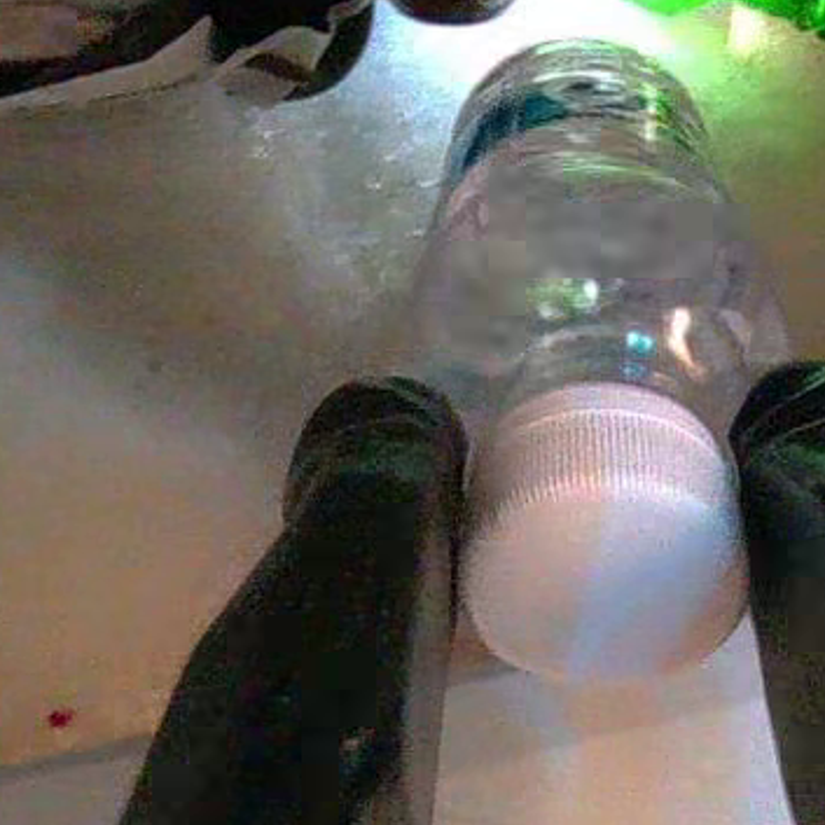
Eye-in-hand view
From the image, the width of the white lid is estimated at 2.5 cm.
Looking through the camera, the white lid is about 8.8 cm away.
